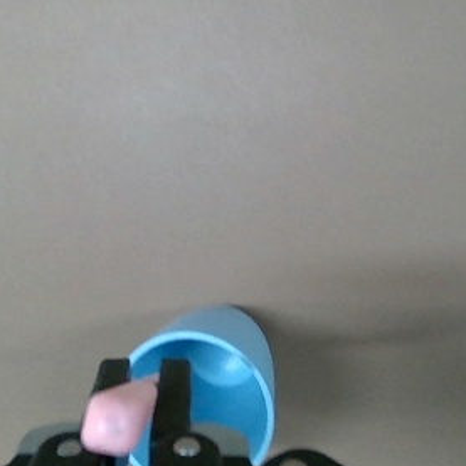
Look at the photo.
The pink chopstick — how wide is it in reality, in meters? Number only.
0.013
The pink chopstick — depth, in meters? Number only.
0.126
